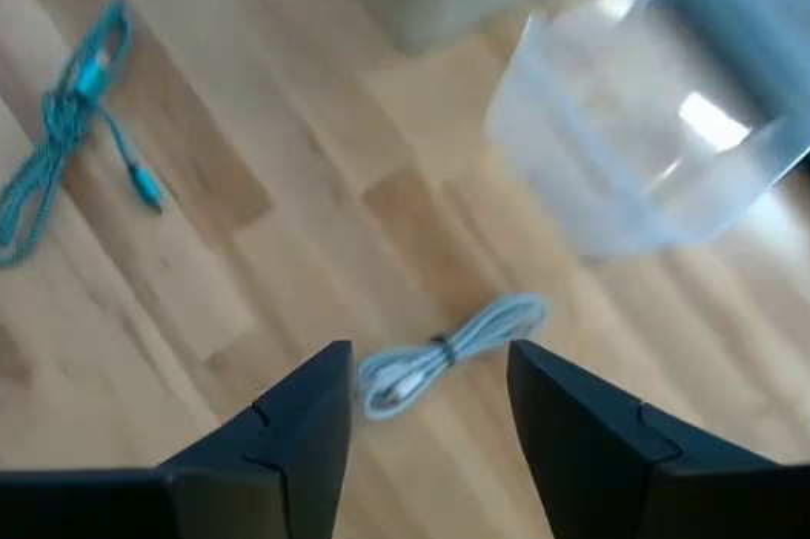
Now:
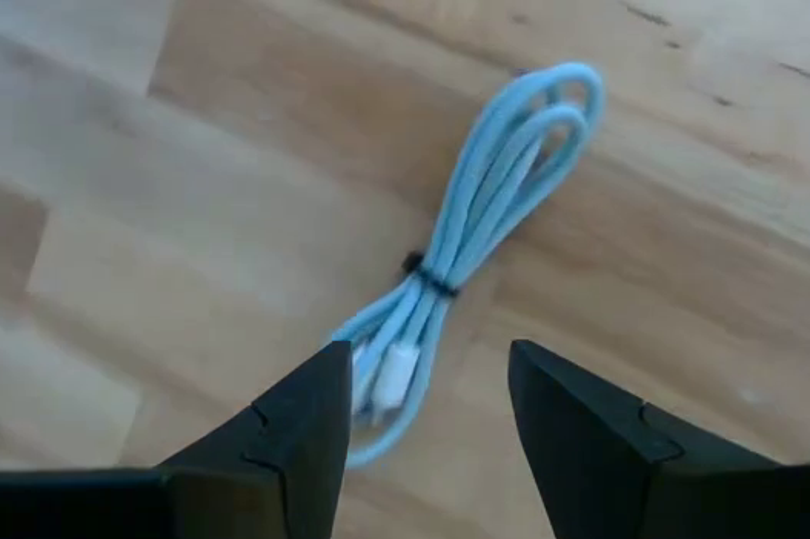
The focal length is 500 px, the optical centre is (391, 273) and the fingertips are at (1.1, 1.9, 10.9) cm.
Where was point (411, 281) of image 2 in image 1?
[437, 346]
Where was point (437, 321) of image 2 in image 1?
[437, 371]
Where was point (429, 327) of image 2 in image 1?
[433, 371]
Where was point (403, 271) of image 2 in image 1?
[429, 340]
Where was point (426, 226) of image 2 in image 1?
[450, 326]
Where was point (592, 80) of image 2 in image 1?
[546, 309]
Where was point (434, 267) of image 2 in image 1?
[453, 345]
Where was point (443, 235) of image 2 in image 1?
[463, 334]
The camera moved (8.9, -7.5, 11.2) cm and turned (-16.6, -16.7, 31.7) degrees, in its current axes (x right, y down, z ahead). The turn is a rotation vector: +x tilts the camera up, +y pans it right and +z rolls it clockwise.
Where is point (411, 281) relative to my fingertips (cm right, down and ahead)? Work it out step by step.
Same point in image 1: (437, 346)
Lens distortion: small
With the camera's turn undone = (437, 346) rotated by (16.6, 16.7, -31.7) degrees = (581, 126)
Parallax in x = 581 - 411 = 170 px
Pixels from centre = 581 - 391 = 190 px
Depth = (focal length * move right - pixels from centre * move ahead) / parallax = (500 * 8.9 - 190 * 11.2) / 170 = (4450 - 2128) / 170 = 2322 / 170 = 13.7 cm
Right of the camera = (x - centre x) * depth / focal length = (411 - 391) * 13.7 / 500 = 0.5 cm
Down from the camera = (y - centre y) * depth / focal length = (281 - 273) * 13.7 / 500 = 0.2 cm
From the fingertips = (right, down, depth) - fingertips = (0.5, 0.2, 13.7) - (1.1, 1.9, 10.9) = (-0.6, -1.7, 2.8) cm
Between the fingers? no
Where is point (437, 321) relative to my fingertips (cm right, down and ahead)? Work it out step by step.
Same point in image 1: (437, 371)
Lens distortion: small
With the camera's turn undone = (437, 371) rotated by (16.6, 16.7, -31.7) degrees = (594, 149)
Parallax in y = 149 - 321 = -172 px
Pixels from centre = 149 - 273 = -124 px
Depth = (focal length * move down - pixels from centre * move ahead) / parallax = (500 * (-7.5) - (-124) * 11.2) / (-172) = (-3750 - (-1388.8)) / (-172) = -2361.2 / (-172) = 13.7 cm
Right of the camera = (x - centre x) * depth / focal length = (437 - 391) * 13.7 / 500 = 1.3 cm
Down from the camera = (y - centre y) * depth / focal length = (321 - 273) * 13.7 / 500 = 1.3 cm
From the fingertips = (right, down, depth) - fingertips = (1.3, 1.3, 13.7) - (1.1, 1.9, 10.9) = (0.2, -0.6, 2.8) cm
Between the fingers? no
